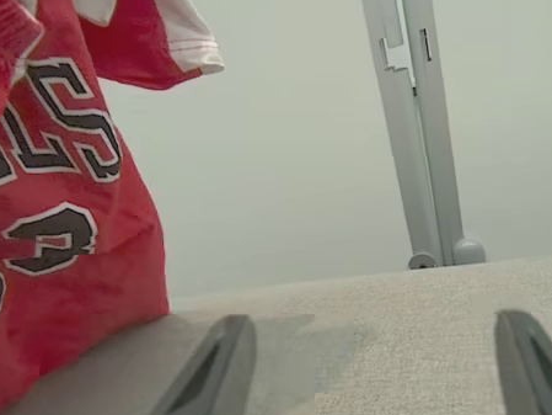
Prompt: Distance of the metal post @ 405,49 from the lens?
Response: The depth is 70.7 centimeters.

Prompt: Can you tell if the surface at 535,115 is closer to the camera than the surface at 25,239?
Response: No.

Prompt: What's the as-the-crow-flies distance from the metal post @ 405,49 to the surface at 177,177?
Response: About 34.2 centimeters apart.

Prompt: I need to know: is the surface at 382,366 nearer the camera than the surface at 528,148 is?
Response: Yes.

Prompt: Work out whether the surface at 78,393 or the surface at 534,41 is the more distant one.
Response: Looks like the surface at 534,41.

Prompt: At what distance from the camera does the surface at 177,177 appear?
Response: It's 84.8 centimeters away.

